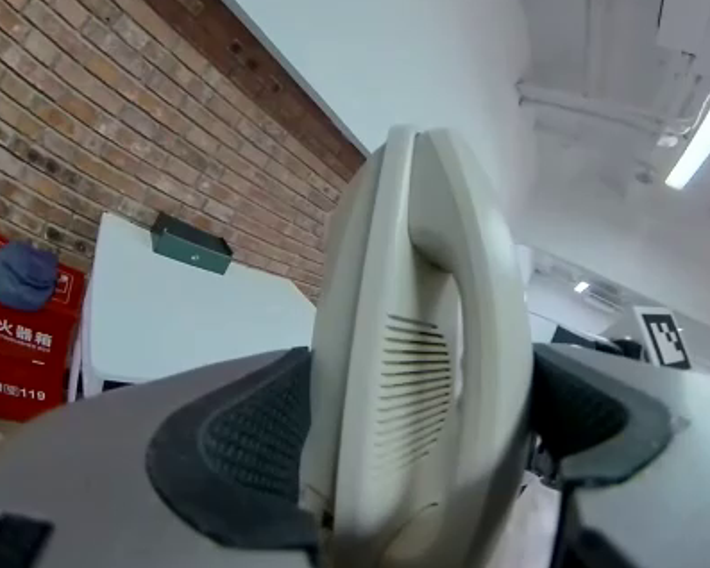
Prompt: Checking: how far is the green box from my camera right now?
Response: 809mm

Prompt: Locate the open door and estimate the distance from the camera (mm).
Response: not in the image

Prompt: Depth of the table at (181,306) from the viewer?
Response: 668mm

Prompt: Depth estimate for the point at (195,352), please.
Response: 587mm

